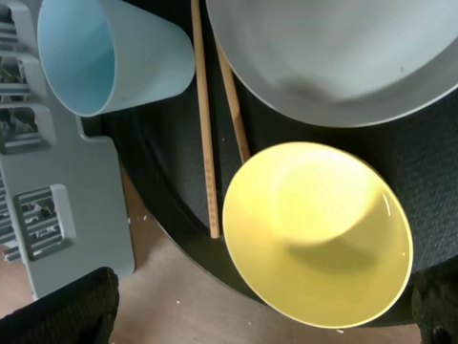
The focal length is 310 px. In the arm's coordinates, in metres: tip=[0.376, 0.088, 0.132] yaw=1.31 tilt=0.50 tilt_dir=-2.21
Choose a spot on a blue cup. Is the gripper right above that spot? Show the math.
Blue cup: at (104, 57)
Going straight down, the gripper lands at: (354, 181)
Gap right in the picture ≈ -0.178 m
Gap up in the picture ≈ 0.081 m
Picture right, in the arm's axes = (cos(yaw), sin(yaw)) = (cos(1.31), sin(1.31)) = (0.258, 0.966)
Picture up, in the arm's axes = (-sin(yaw), cos(yaw)) = (-0.966, 0.258)
Move = gap right × picture right + gap up × picture up = -0.178 × (0.258, 0.966) + 0.081 × (-0.966, 0.258) = (-0.124, -0.151) m
New position = tip + move = (0.376, 0.088) + (-0.124, -0.151) = (0.252, -0.063) m
Distance to move = √((-0.124)² + (-0.151)²) = 0.195 m
Lined up (within 0.02 m)? 0.195 ≥ 0.02, so no
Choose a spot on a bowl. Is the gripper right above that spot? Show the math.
Bowl: at (321, 234)
Going straight down, the gripper lands at: (354, 181)
Gap right in the picture ≈ -0.021 m
Gap up in the picture ≈ -0.045 m
Picture right, in the arm's axes = (cos(yaw), sin(yaw)) = (cos(1.31), sin(1.31)) = (0.258, 0.966)
Picture up, in the arm's axes = (-sin(yaw), cos(yaw)) = (-0.966, 0.258)
Move = gap right × picture right + gap up × picture up = -0.021 × (0.258, 0.966) + (-0.045) × (-0.966, 0.258) = (0.038, -0.032) m
New position = tip + move = (0.376, 0.088) + (0.038, -0.032) = (0.414, 0.056) m
Distance to move = √(0.038² + (-0.032)²) = 0.050 m
Lined up (within 0.02 m)? 0.050 ≥ 0.02, so no
